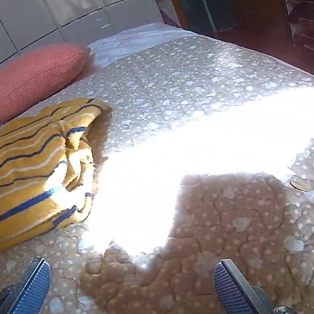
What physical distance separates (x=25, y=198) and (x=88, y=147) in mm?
86

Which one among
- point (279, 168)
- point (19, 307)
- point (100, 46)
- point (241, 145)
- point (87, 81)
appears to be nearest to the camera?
point (19, 307)

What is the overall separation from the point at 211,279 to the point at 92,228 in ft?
0.364

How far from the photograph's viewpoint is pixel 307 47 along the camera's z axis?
168.3 cm

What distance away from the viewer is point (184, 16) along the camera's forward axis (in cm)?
270.0

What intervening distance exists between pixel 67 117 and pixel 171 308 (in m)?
0.229

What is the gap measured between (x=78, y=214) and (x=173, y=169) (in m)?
0.094

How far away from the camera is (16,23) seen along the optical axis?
5.444 ft

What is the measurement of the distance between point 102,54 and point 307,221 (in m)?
0.896

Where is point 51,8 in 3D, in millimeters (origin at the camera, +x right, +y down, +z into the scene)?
(-843, -1316, 1681)

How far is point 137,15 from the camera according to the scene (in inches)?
74.64

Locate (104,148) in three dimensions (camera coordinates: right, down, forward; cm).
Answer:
(-6.3, -1.1, 29.4)

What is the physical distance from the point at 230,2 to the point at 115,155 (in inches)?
131.55

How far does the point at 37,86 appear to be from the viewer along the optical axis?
593 millimetres

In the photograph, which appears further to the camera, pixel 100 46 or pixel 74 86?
pixel 100 46

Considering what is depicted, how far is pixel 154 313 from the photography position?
0.414 feet

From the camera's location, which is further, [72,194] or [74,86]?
[74,86]

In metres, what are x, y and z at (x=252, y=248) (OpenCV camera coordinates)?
(0.062, 0.056, 0.141)

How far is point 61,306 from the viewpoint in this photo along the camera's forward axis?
144 millimetres

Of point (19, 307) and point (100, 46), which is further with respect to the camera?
point (100, 46)

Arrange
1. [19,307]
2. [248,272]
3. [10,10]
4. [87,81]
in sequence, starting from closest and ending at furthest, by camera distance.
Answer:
[19,307] < [248,272] < [87,81] < [10,10]

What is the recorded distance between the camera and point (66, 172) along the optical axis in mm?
210

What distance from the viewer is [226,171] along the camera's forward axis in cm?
20.1
